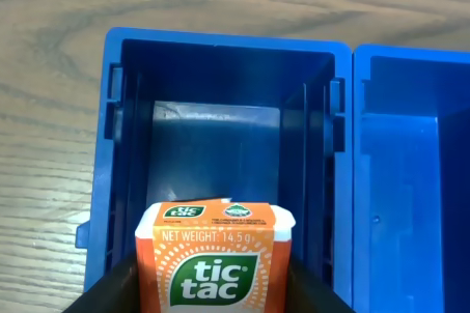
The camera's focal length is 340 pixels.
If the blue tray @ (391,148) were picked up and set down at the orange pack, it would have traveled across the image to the left.
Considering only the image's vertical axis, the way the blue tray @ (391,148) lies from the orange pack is up.
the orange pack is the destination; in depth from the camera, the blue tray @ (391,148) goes closer
